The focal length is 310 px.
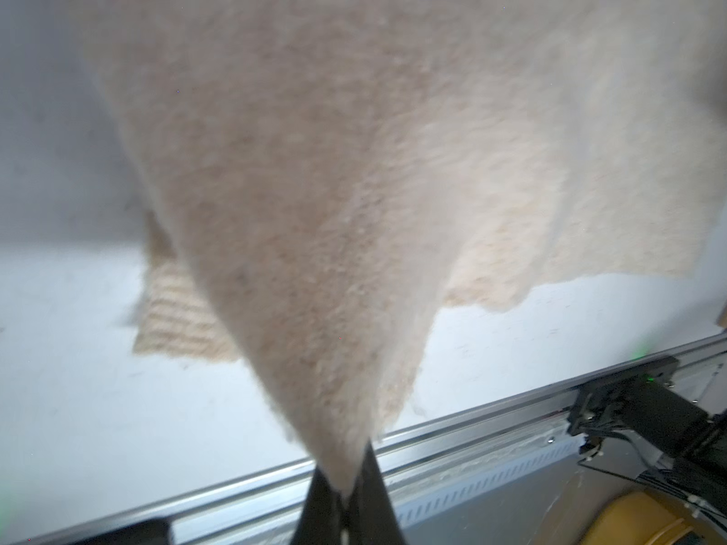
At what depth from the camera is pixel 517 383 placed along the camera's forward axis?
0.982 feet

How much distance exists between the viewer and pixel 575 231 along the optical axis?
220 millimetres

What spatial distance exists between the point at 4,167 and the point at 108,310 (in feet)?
0.190

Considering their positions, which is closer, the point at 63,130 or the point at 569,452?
the point at 63,130

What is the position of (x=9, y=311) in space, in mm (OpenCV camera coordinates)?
(-136, 14, 108)

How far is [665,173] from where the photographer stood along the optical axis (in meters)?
0.235

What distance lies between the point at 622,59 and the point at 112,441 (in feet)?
1.031

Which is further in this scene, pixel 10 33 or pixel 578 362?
pixel 578 362

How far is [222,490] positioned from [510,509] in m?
0.401

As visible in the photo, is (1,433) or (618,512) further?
(618,512)

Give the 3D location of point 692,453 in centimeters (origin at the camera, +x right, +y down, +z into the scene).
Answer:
(33.5, 17.4, 34.0)

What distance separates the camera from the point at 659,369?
0.423 meters

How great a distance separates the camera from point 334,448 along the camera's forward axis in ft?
0.267

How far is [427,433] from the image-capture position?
0.271 meters

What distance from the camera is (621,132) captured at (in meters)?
0.187

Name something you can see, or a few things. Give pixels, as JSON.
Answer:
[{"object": "scarf", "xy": [334, 188]}]

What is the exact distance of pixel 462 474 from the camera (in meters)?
0.322

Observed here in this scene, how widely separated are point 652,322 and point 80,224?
20.45 inches
